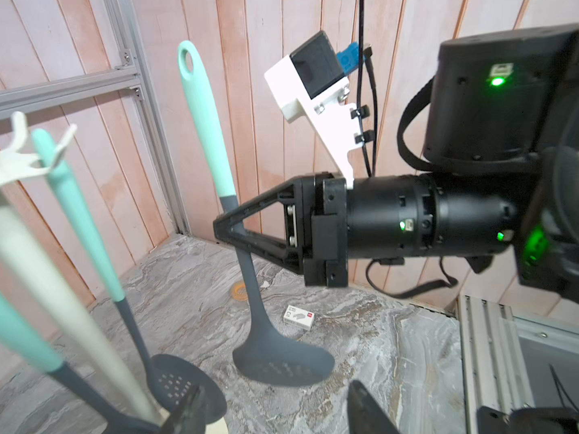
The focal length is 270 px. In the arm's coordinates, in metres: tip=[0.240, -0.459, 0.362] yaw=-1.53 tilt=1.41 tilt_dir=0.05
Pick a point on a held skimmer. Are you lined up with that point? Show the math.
Held skimmer: at (207, 129)
Spot straight below the gripper: below the picture
Error right in the picture ≈ -0.044 m
Error up in the picture ≈ 0.147 m
Picture right, in the arm's axes = (cos(yaw), sin(yaw)) = (cos(-1.53), sin(-1.53)) = (0.041, -0.999)
Picture up, in the arm's axes = (-sin(yaw), cos(yaw)) = (0.999, 0.041)
Move = error right × picture right + error up × picture up = -0.044 × (0.041, -0.999) + 0.147 × (0.999, 0.041) = (0.145, 0.050) m
New position = tip + move = (0.240, -0.459) + (0.145, 0.050) = (0.385, -0.409) m
Length of the move = √(0.145² + 0.050²) = 0.153 m
Lined up (within 0.02 m)? 0.153 ≥ 0.02, so no
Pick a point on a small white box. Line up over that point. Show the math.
Small white box: at (299, 318)
Spot straight below the gripper: below the picture
Error right in the picture ≈ 0.026 m
Error up in the picture ≈ 0.293 m
Picture right, in the arm's axes = (cos(yaw), sin(yaw)) = (cos(-1.53), sin(-1.53)) = (0.041, -0.999)
Picture up, in the arm's axes = (-sin(yaw), cos(yaw)) = (0.999, 0.041)
Move = error right × picture right + error up × picture up = 0.026 × (0.041, -0.999) + 0.293 × (0.999, 0.041) = (0.294, -0.014) m
New position = tip + move = (0.240, -0.459) + (0.294, -0.014) = (0.534, -0.473) m
Length of the move = √(0.294² + (-0.014)²) = 0.294 m
Lined up before moving (within 0.02 m)? 0.294 ≥ 0.02, so no
